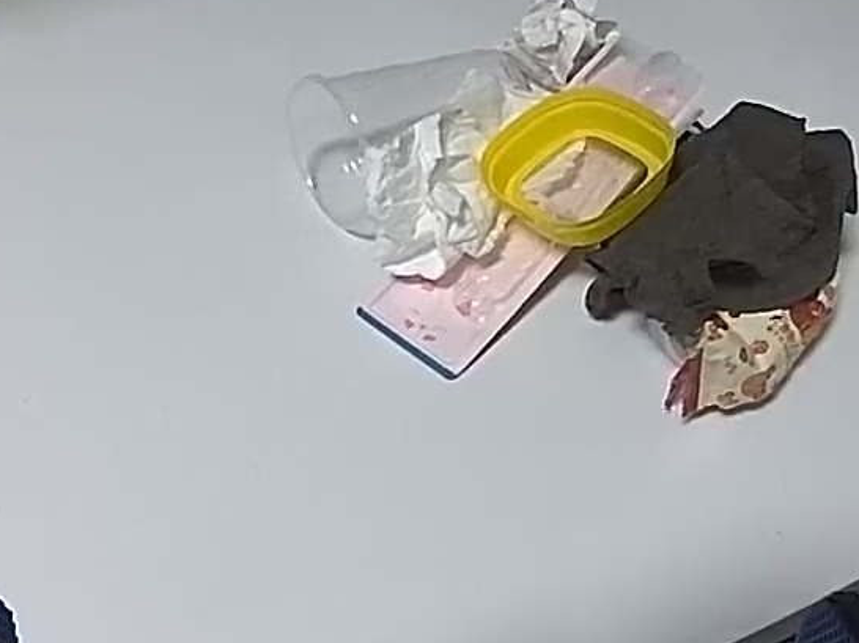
Which side of the frame, right or left, would you cut away to lose the dark grey rag while keeping the yellow plastic lid?
(A) left
(B) right
B
Starting at the yellow plastic lid in the picture, which horizontal direction leads away from the dark grey rag, right or left?
(A) left
(B) right
A
To drag the pink flat packet seen at column 490, row 297 away from the printed snack wrapper, should I pull it rightward in the picture?
(A) yes
(B) no
B
